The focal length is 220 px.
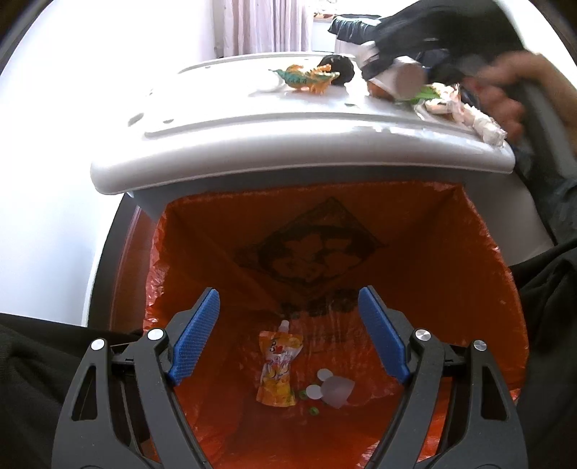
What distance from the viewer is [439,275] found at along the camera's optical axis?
271 mm

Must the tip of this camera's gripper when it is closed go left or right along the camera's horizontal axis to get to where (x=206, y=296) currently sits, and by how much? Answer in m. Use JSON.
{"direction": "left", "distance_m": 0.040}

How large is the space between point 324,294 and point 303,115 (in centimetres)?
30.6

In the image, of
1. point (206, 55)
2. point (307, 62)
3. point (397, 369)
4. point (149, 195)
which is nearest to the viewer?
point (397, 369)

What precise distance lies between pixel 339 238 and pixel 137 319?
1.703 ft

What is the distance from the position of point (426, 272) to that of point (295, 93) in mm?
326

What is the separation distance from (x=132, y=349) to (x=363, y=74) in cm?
29.3

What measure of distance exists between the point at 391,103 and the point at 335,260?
0.804 ft

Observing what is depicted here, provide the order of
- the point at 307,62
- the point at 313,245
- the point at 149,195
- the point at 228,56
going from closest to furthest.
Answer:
the point at 149,195 < the point at 313,245 < the point at 307,62 < the point at 228,56

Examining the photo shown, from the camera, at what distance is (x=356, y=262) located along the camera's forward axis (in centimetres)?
32.6

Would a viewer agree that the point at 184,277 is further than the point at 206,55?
No

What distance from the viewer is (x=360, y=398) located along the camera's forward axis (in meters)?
0.313

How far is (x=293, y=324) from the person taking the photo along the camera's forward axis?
1.324ft

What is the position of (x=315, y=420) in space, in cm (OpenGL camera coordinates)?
(4.6, -32.8, -28.8)

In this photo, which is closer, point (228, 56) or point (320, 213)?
point (320, 213)

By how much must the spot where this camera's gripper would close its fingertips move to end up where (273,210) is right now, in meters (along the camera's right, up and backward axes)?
(-0.017, 0.060, -0.100)

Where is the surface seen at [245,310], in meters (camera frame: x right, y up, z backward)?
(-0.074, -0.127, -0.353)

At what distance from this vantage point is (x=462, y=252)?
224 mm

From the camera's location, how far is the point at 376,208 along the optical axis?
0.244 m

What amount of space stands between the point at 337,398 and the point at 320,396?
0.031 m

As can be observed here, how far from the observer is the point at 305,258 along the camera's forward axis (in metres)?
0.301

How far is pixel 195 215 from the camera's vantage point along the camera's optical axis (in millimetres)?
220

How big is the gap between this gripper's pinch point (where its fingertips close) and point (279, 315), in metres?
0.303

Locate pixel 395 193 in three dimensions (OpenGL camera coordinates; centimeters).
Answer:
(12.0, 4.7, -22.9)

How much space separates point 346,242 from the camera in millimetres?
285

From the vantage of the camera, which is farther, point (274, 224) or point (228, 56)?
point (228, 56)

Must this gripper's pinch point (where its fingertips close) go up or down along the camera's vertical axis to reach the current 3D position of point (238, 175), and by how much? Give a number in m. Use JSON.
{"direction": "up", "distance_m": 0.090}
